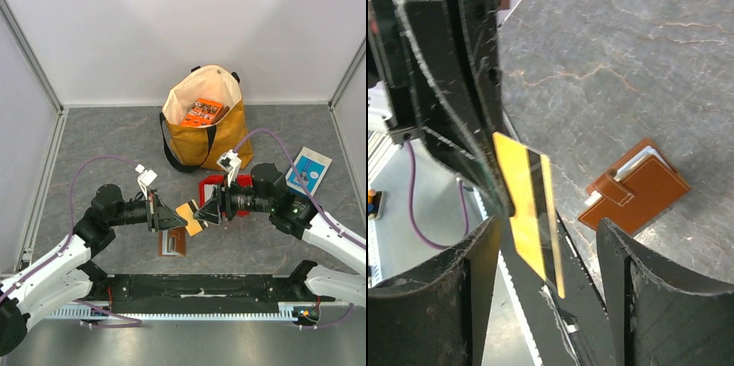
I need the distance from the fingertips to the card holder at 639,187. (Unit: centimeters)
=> Roughly 19.6 cm
